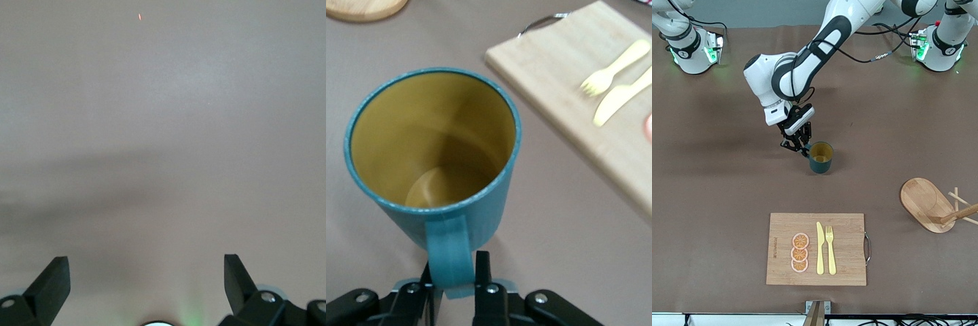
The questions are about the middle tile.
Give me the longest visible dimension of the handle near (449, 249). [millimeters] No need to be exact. roughly 29 millimetres
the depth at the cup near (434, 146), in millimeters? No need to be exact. roughly 201 millimetres
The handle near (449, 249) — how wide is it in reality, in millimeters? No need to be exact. roughly 18 millimetres
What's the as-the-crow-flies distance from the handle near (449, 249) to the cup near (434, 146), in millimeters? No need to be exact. roughly 100 millimetres
